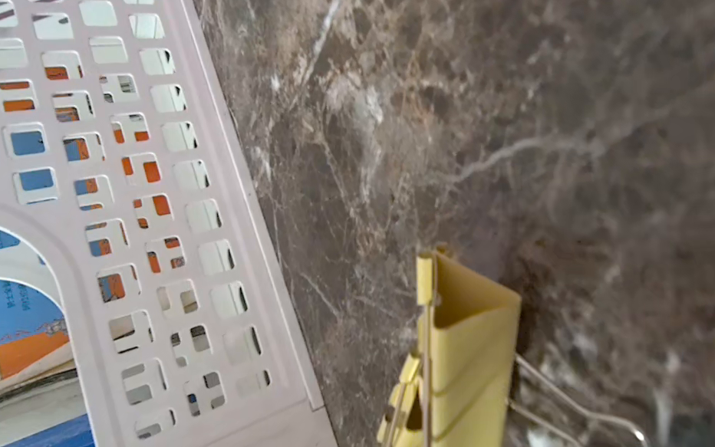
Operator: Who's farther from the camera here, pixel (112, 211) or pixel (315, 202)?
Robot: pixel (112, 211)
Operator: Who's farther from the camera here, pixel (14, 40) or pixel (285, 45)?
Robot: pixel (14, 40)
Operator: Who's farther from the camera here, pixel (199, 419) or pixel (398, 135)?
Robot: pixel (199, 419)
